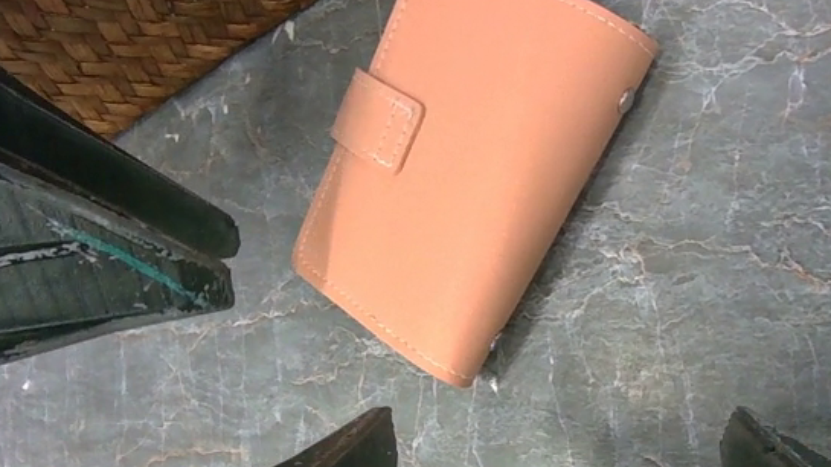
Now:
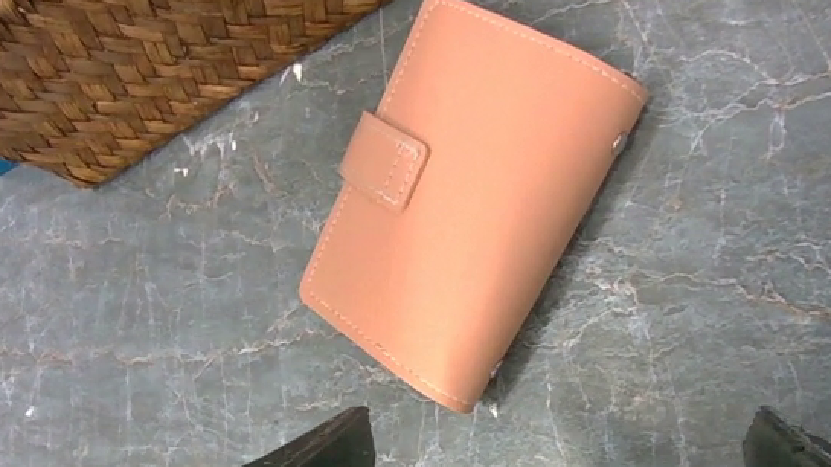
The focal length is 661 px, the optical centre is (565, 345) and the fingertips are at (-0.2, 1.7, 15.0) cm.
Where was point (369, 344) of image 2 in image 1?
[364, 315]
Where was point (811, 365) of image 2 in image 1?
[830, 337]
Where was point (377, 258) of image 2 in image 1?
[371, 225]
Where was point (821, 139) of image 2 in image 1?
out of view
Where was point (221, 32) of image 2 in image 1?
out of view
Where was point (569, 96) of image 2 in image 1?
[573, 51]
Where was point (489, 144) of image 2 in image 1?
[487, 102]
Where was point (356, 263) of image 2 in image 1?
[348, 230]
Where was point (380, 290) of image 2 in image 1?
[374, 260]
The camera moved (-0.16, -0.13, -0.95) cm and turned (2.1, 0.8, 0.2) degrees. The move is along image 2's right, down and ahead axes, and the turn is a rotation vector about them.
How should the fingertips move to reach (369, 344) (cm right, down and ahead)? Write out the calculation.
Match in image 1: (364, 315)
Lens distortion: small
Corrected for the turn = (364, 315) rotated by (-2.1, -0.8, -0.2) degrees = (354, 340)
Disparity in x = 354 - 369 = -15 px
Pixels from centre = 354 - 565 = -211 px
Depth = (focal length * move right - pixels from centre * move ahead) / disparity = (661 * (-0.16) - (-211) * (-0.95)) / (-15) = (-105.76 - 200.45) / (-15) = -306.21 / (-15) = 20.4 cm
Right of the camera = (x - centre x) * depth / focal length = (369 - 565) * 20.4 / 661 = -6.0 cm
Down from the camera = (y - centre y) * depth / focal length = (344 - 345) * 20.4 / 661 = 0.0 cm
From the fingertips = (right, down, depth) - fingertips = (-6.0, 0.0, 20.4) - (-0.2, 1.7, 15.0) = (-5.8, -1.7, 5.4) cm
Is that point where the fingertips would close? no
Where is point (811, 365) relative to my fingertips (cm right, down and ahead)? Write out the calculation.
Match in image 1: (830, 337)
Lens distortion: small
Corrected for the turn = (830, 337) rotated by (-2.1, -0.8, -0.2) degrees = (819, 360)
Disparity in x = 819 - 811 = 8 px, too small to triangulate
Estimated depth ≈ 16.3 cm
Right of the camera = (x - centre x) * depth / focal length = (811 - 565) * 16.3 / 661 = 6.1 cm
Down from the camera = (y - centre y) * depth / focal length = (365 - 345) * 16.3 / 661 = 0.5 cm
From the fingertips = (right, down, depth) - fingertips = (6.1, 0.5, 16.3) - (-0.2, 1.7, 15.0) = (6.3, -1.2, 1.3) cm
Is that point where the fingertips would close? no
